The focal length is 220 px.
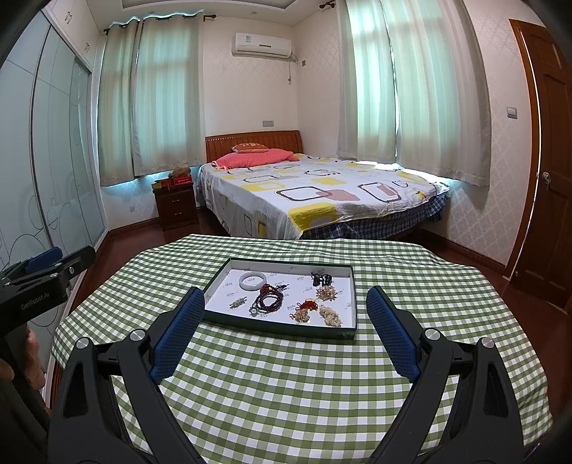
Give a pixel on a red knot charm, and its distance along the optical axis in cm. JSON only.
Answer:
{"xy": [309, 304], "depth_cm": 45.7}

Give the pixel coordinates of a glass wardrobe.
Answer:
(47,161)

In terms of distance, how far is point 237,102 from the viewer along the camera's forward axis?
249.6cm

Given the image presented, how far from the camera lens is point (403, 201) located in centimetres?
116.3

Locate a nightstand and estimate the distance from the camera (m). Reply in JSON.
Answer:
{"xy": [177, 203], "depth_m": 2.172}

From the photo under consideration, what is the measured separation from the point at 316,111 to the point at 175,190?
78.77 inches

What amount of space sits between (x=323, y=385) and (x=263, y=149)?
2482 mm

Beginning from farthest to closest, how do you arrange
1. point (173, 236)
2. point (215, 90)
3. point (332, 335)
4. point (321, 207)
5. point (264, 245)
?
point (215, 90)
point (173, 236)
point (321, 207)
point (264, 245)
point (332, 335)

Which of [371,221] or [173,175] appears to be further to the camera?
[173,175]

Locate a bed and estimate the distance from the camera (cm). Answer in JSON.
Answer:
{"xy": [315, 189], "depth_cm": 113.5}

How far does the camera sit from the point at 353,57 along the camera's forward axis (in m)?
1.69

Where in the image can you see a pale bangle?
(253, 280)

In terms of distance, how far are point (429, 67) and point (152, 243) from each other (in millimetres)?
2990

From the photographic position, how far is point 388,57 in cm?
139.4

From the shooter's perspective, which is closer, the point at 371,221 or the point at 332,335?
the point at 332,335

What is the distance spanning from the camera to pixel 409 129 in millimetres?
1514

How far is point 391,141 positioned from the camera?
1.74m

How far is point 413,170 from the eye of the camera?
63.34 inches

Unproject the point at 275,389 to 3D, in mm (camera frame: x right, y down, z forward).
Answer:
(-17, 247, 279)

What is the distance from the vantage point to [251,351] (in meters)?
0.35

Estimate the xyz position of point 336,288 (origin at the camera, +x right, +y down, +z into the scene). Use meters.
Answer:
(0.122, 0.138, 0.506)

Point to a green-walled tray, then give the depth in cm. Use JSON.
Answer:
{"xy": [279, 330], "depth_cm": 38.2}
